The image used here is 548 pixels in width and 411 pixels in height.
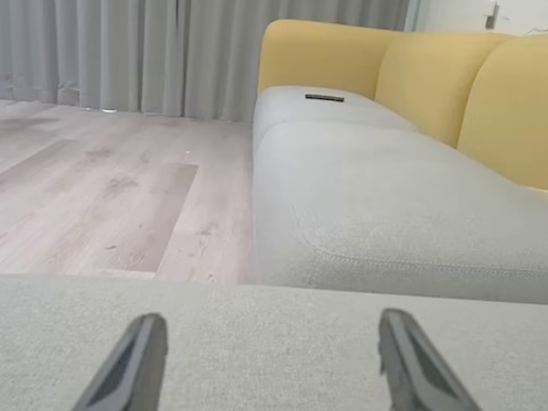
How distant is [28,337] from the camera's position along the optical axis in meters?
0.385

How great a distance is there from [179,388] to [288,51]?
2.794 metres

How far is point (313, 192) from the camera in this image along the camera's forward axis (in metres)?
0.938

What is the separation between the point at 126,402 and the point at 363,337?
35.9 cm

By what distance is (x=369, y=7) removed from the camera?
378.7 centimetres

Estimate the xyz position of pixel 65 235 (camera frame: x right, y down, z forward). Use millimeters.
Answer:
(-607, 87, 1560)

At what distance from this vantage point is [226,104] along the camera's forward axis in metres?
3.925

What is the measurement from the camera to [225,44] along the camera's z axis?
3816 millimetres

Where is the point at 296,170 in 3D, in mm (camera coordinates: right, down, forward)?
(44, -69, 1109)

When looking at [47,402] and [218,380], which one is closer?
[47,402]

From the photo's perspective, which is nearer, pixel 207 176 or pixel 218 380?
pixel 218 380

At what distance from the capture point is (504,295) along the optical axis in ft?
2.381

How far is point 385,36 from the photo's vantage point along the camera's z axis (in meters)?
2.941

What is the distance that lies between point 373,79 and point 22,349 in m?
2.783

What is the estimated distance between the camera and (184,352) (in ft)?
1.235

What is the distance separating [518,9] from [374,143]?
123.9 centimetres

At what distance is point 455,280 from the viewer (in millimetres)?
719

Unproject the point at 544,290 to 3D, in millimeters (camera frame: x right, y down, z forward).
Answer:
(370, 116, 727)

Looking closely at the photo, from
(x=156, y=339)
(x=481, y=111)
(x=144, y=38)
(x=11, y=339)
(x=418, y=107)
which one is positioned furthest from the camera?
(x=144, y=38)

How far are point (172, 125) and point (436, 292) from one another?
3.009 metres

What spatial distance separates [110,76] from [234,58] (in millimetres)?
858

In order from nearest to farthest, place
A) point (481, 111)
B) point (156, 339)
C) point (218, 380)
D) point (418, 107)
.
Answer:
1. point (156, 339)
2. point (218, 380)
3. point (481, 111)
4. point (418, 107)

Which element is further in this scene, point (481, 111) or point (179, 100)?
point (179, 100)
